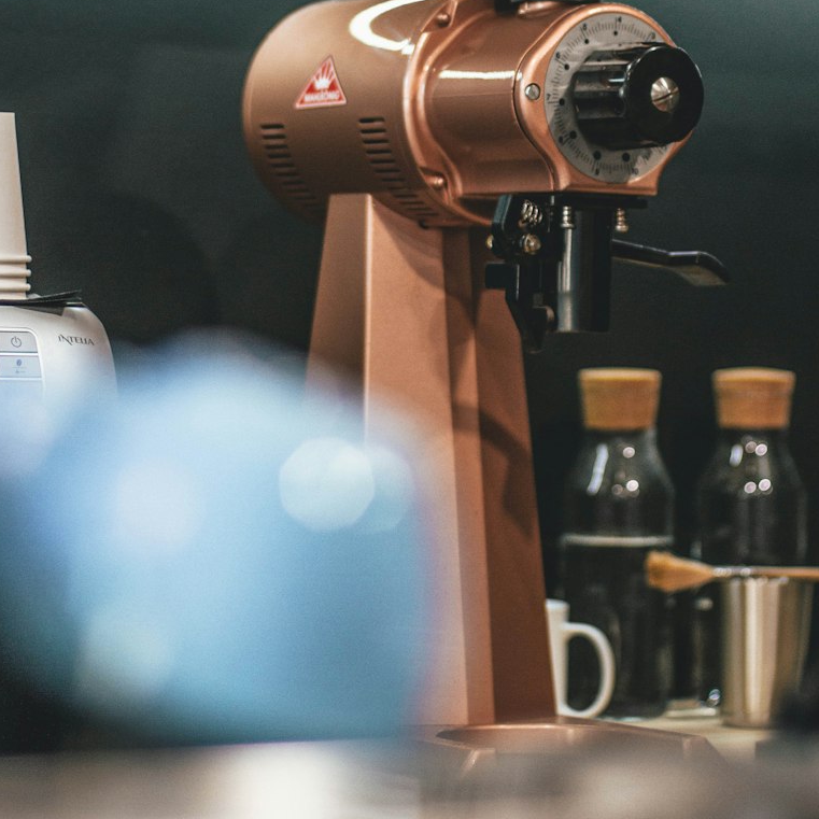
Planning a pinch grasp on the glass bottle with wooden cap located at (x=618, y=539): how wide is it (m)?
0.08m
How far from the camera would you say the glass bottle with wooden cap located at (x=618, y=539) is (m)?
2.40m
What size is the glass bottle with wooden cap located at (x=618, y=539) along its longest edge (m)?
0.26m
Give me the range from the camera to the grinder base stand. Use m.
2.15m
